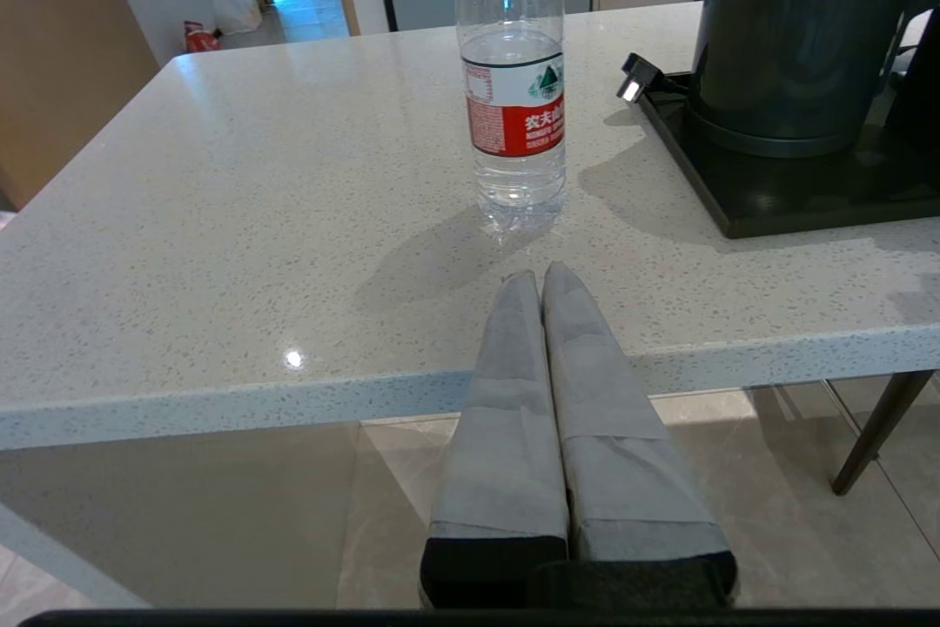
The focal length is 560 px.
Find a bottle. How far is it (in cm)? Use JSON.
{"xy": [507, 29], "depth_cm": 29.7}
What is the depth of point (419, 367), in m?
0.313
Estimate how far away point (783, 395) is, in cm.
129.8
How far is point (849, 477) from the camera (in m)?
1.089
